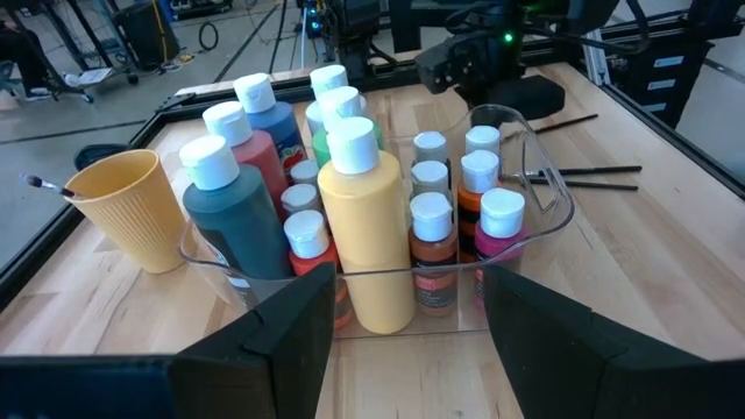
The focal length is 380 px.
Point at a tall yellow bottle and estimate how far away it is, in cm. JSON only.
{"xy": [361, 186], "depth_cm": 20.6}
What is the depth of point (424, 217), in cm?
23.8
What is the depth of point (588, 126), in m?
0.48
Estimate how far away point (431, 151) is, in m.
0.30
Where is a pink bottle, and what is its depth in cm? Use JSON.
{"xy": [226, 120], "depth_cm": 24.8}
